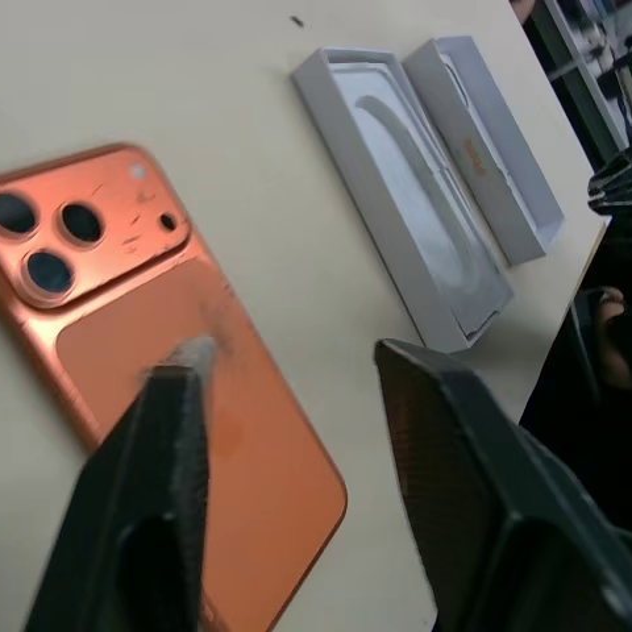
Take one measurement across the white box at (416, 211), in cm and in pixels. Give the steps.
Real size ≈ 18.8 cm
Endpoints: (336, 49), (478, 336)
Size in the image = √((478 − 336)² + (336 − 49)²) = 320 px
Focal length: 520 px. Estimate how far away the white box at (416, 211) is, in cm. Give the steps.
Depth = focal length × real size ÷ size in the image = 520 × 18.8 ÷ 320 = 30.6 cm
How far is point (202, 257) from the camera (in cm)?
19.1
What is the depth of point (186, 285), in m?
0.184
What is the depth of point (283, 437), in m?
0.190
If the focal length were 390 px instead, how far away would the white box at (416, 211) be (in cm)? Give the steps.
Depth = focal length × real size ÷ size in the image = 390 × 18.8 ÷ 320 = 22.9 cm
